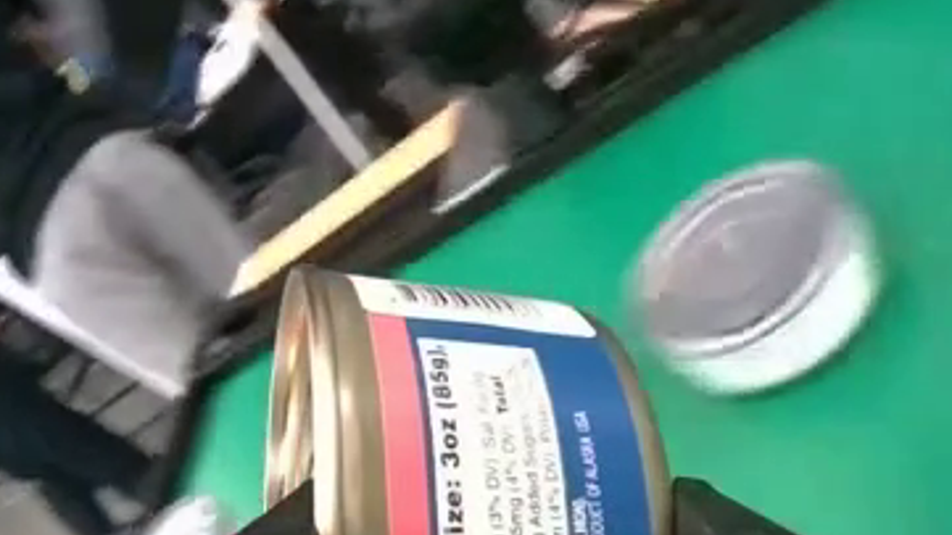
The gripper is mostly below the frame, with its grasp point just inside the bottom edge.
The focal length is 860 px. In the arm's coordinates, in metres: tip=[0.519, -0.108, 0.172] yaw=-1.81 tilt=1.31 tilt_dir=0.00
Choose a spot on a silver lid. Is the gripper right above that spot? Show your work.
Silver lid: pixel (734, 264)
Where the gripper would land: (513, 513)
Gap right in the picture ≈ 0.012 m
Gap up in the picture ≈ 0.189 m
Picture right, in the arm's axes = (cos(yaw), sin(yaw)) = (cos(-1.81), sin(-1.81)) = (-0.237, -0.972)
Picture up, in the arm's axes = (-sin(yaw), cos(yaw)) = (0.972, -0.237)
Move = gap right × picture right + gap up × picture up = 0.012 × (-0.237, -0.972) + 0.189 × (0.972, -0.237) = (0.181, -0.056) m
New position = tip + move = (0.519, -0.108) + (0.181, -0.056) = (0.700, -0.164) m
Length of the move = √(0.181² + (-0.056)²) = 0.189 m
Lined up (within 0.02 m)? 0.189 ≥ 0.02, so no
